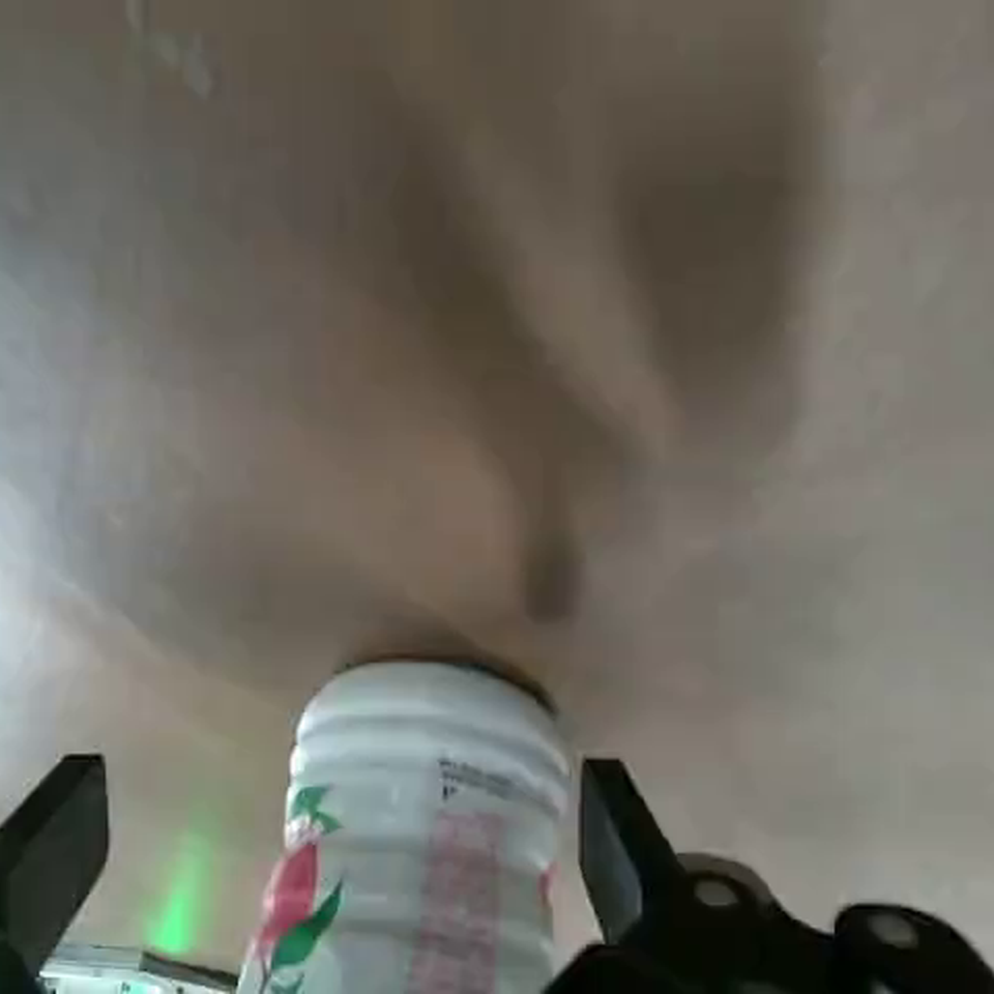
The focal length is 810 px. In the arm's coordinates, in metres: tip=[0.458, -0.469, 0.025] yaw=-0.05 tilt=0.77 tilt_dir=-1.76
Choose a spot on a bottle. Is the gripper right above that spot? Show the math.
Bottle: pixel (431, 775)
Going straight down, the gripper lands at: (348, 768)
Offset right in the image ≈ 0.016 m
Offset up in the image ≈ -0.003 m
Image right, in the arm's axes = (cos(yaw), sin(yaw)) = (cos(-0.05), sin(-0.05)) = (0.999, -0.050)
Image up, in the arm's axes = (-sin(yaw), cos(yaw)) = (0.050, 0.999)
Move = offset right × image right + offset up × image up = 0.016 × (0.999, -0.050) + (-0.003) × (0.050, 0.999) = (0.016, -0.004) m
New position = tip + move = (0.458, -0.469) + (0.016, -0.004) = (0.474, -0.473) m
Distance to move = √(0.016² + (-0.004)²) = 0.016 m
Lined up (within 0.02 m)? 0.016 < 0.02, so yes
